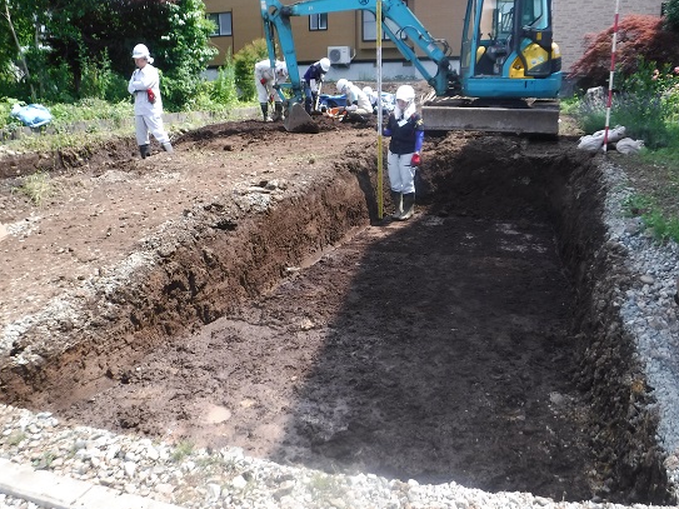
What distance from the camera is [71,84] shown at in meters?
14.7

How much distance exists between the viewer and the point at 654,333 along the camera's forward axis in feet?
13.4

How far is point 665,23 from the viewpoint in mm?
16487

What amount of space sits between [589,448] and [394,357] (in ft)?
6.06

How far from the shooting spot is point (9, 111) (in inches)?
445

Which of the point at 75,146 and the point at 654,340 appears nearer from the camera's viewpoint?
the point at 654,340

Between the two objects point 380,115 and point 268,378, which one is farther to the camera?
point 380,115

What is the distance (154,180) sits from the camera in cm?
834

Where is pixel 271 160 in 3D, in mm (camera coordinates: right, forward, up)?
(-1026, 9411, 1426)

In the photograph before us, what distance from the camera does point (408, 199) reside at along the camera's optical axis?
965 cm

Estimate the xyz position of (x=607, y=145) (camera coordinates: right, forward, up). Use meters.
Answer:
(3.90, 8.91, 1.58)

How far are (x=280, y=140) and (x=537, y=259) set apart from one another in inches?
227

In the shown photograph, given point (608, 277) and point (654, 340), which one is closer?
point (654, 340)

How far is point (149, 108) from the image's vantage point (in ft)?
32.4

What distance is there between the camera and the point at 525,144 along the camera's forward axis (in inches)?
410

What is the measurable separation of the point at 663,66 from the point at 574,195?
9.41 meters

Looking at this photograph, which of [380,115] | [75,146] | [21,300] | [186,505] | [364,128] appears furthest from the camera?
[364,128]

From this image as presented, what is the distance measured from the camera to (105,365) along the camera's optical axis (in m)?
5.04

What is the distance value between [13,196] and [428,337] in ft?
20.8

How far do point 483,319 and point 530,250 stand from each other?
243cm

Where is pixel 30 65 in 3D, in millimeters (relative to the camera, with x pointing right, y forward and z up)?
(-7006, 14178, 4282)

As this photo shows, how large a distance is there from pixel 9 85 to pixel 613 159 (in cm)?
1225

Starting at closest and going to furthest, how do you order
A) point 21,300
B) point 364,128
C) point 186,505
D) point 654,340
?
point 186,505
point 654,340
point 21,300
point 364,128
